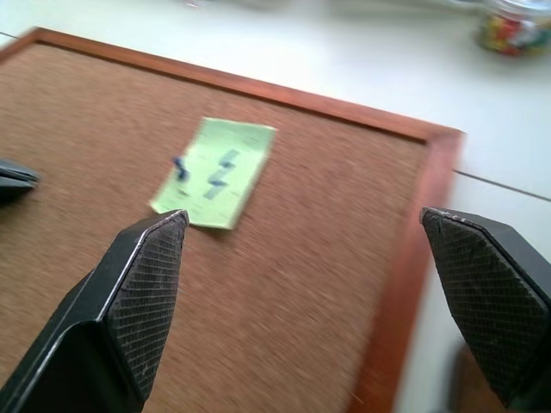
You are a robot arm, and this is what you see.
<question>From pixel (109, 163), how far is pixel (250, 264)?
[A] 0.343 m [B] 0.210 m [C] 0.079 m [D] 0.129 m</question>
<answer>D</answer>
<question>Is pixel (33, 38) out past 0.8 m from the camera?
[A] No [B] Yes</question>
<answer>A</answer>
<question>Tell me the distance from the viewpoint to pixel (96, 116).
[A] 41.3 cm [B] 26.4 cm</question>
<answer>B</answer>
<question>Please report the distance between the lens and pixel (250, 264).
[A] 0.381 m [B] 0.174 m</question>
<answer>B</answer>
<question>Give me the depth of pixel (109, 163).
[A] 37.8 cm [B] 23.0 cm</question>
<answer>B</answer>
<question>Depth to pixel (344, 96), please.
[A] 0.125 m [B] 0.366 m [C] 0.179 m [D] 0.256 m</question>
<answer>D</answer>
